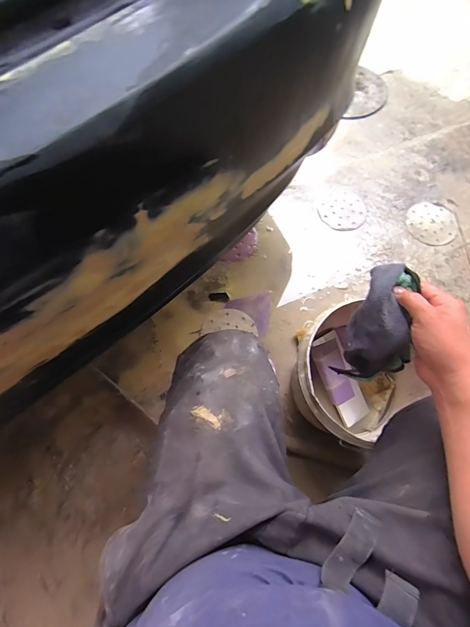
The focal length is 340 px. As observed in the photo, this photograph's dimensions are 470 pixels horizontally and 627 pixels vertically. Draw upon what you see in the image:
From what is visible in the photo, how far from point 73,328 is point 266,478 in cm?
30.7

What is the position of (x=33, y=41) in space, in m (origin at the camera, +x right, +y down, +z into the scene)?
(-0.152, -0.205, 0.254)

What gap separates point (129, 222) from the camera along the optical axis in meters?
0.335

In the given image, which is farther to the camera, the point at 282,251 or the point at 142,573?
the point at 282,251

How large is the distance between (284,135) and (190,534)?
1.741 ft

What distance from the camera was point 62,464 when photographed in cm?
76.6

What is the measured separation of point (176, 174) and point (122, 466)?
689mm

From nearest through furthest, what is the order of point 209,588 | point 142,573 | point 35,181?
1. point 35,181
2. point 209,588
3. point 142,573

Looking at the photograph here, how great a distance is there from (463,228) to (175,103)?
105.3cm

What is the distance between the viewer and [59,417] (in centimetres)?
79.9

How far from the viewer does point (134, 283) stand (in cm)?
42.2

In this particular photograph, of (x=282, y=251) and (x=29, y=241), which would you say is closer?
(x=29, y=241)

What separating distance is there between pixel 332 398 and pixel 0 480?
0.772 meters

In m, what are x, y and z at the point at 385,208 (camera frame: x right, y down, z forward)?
(0.469, -0.326, 1.046)

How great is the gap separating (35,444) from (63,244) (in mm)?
682

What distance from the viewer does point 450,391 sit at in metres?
0.391

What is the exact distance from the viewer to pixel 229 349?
20.80 inches

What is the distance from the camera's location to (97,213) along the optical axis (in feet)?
0.976

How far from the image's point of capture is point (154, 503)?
0.428 meters

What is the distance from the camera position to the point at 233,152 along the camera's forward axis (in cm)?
38.8

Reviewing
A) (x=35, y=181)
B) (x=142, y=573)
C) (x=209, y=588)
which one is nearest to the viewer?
(x=35, y=181)

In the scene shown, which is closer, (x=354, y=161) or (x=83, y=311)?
(x=83, y=311)

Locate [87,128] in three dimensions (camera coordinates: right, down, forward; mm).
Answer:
(-110, -138, 251)
